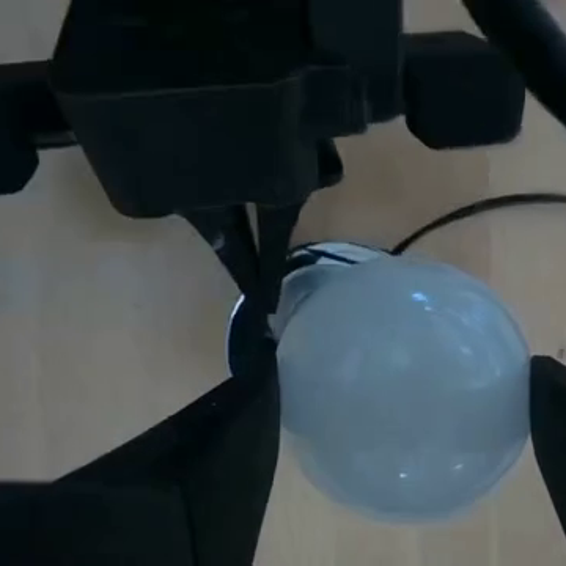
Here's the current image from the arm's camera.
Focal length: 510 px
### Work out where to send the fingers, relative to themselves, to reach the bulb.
1 mm right, 3 mm up, 0 mm forward

